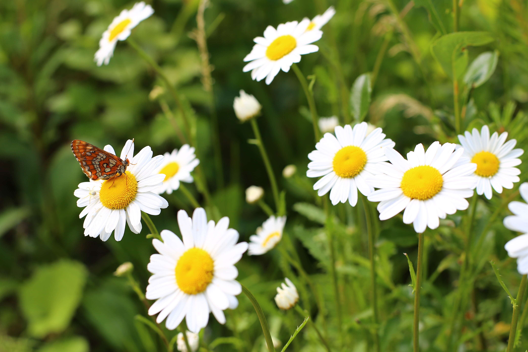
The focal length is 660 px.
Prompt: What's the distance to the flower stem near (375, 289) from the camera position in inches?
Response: Somewhere near 13.4 inches.

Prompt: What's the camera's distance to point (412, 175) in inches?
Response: Somewhere near 11.0 inches.

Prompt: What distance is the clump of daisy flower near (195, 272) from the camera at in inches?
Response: I'd say 10.7 inches.

